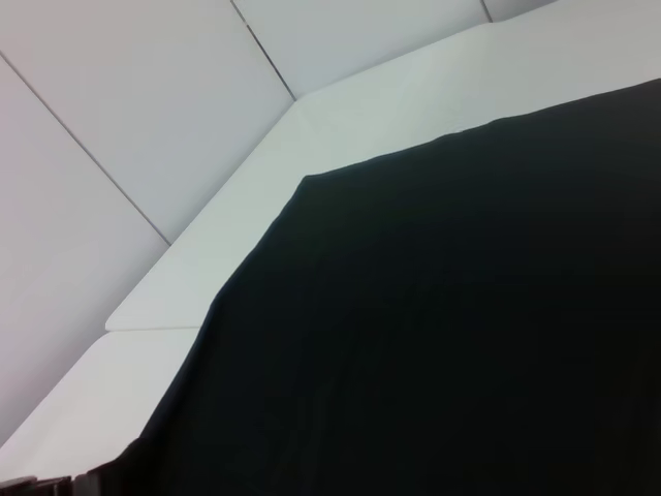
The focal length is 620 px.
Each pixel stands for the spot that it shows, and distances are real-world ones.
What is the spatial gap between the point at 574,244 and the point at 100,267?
0.69 metres

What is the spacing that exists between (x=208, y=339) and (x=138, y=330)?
18.3 centimetres

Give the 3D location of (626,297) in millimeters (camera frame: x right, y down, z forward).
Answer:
(183, 30, 400)

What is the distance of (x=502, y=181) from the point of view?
22.73 inches

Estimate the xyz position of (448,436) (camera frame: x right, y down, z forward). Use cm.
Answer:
(6.9, 11.6, 39.1)

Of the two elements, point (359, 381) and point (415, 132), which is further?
point (415, 132)

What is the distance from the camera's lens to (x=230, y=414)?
1.745ft

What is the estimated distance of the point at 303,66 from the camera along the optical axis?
1.12m

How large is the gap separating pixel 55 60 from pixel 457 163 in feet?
1.90

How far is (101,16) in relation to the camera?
910 millimetres

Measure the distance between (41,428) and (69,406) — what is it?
0.04 metres

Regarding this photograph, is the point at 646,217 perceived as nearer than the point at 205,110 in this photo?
Yes

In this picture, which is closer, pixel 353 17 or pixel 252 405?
pixel 252 405

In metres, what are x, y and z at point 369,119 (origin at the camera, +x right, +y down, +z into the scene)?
(0.046, -0.188, 0.901)

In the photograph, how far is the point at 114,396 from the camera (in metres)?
0.69

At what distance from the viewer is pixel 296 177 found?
2.917 feet

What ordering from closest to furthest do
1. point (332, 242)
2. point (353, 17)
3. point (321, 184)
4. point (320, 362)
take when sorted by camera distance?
1. point (320, 362)
2. point (332, 242)
3. point (321, 184)
4. point (353, 17)

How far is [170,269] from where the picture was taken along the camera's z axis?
0.89 meters

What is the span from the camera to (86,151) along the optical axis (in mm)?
896

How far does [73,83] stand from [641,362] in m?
0.81

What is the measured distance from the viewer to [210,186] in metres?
1.04

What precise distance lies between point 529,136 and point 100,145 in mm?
609

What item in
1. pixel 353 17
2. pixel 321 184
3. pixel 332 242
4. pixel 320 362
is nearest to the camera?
pixel 320 362
